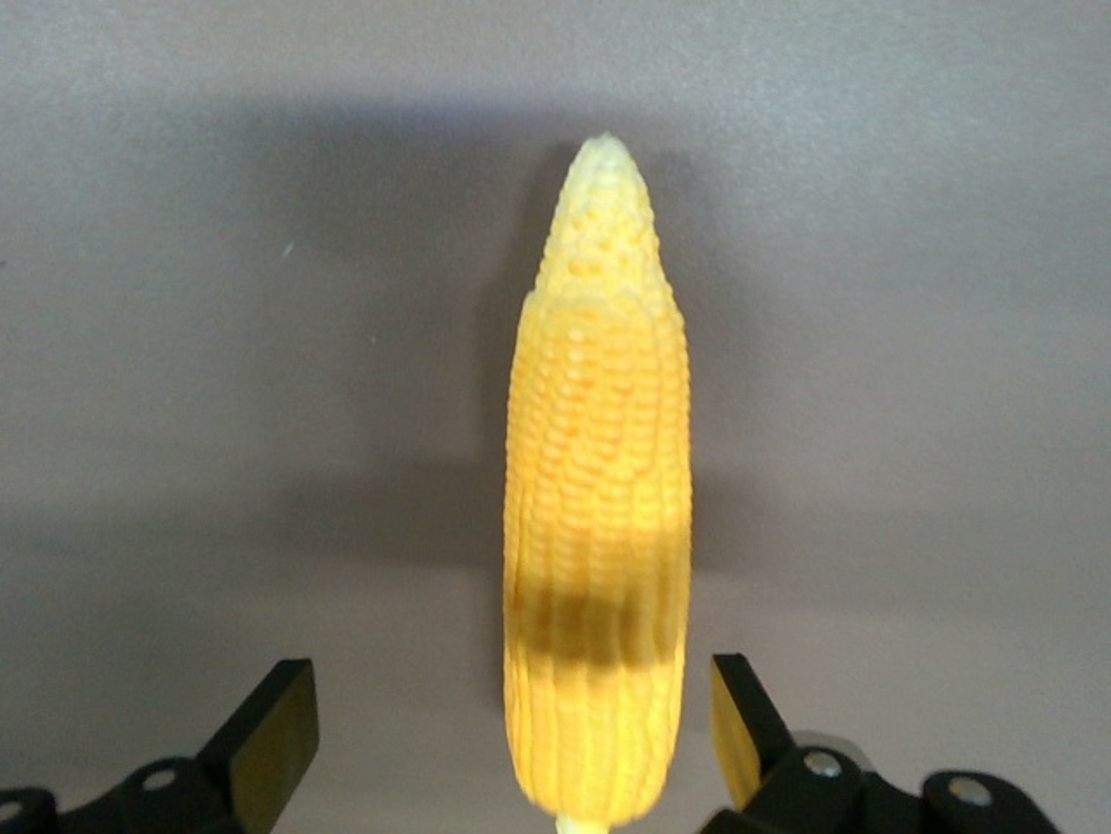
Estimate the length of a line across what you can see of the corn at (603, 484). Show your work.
Actual size ≈ 4.4 cm
Endpoints: (506, 482), (692, 486)
Size in pixels = sqrt((692 - 506)^2 + (486 - 482)^2) = 186 px
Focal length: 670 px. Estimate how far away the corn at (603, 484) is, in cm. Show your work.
Depth = focal length * actual size / size in pixels = 670 * 4.4 / 186 = 15.8 cm
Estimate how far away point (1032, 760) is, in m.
0.226
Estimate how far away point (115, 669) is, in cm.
23.7
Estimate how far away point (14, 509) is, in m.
0.214
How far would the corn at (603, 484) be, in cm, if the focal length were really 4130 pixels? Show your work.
Depth = focal length * actual size / size in pixels = 4130 * 4.4 / 186 = 97.7 cm
